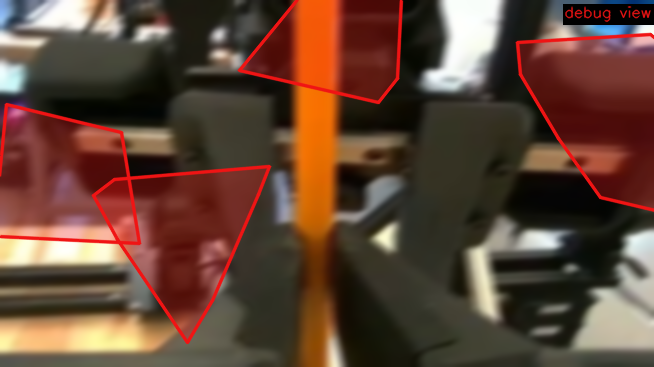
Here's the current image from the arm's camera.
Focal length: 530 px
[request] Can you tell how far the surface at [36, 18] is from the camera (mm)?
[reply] 1892 millimetres
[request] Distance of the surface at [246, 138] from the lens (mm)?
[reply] 137 millimetres
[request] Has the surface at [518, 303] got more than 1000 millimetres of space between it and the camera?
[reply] no
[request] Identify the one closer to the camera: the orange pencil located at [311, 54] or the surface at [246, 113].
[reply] the orange pencil located at [311, 54]
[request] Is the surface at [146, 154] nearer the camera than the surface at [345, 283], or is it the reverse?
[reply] the surface at [345, 283]
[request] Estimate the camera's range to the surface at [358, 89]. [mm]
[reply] 152 millimetres
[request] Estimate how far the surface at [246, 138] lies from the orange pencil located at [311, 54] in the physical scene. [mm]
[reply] 50 millimetres
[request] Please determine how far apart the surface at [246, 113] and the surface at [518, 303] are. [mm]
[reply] 731 millimetres
